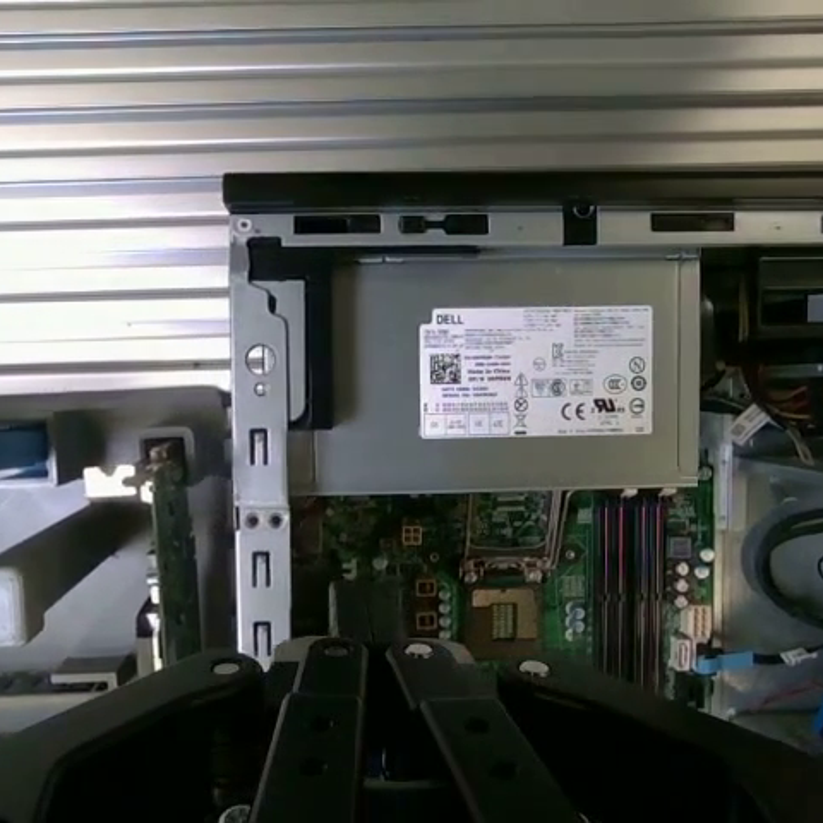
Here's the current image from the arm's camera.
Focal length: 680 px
What's the distance to the white printed label at x=535, y=369 from the camera position?
[A] 22.4 cm
[B] 107.5 cm
[C] 49.0 cm
Answer: A
camera to the ram at x=172, y=551 distance pls
[A] 20.3 cm
[B] 13.1 cm
[C] 31.5 cm
Answer: C
how long is the white printed label at x=535, y=369
[A] 13.4 cm
[B] 7.7 cm
Answer: B
Determine the physical width of the white printed label at x=535, y=369.
[A] 4.2 cm
[B] 1.9 cm
Answer: A
How far is the grey holder at x=23, y=496 from me, looking through this camera?
[A] 20.4 cm
[B] 37.0 cm
Answer: B
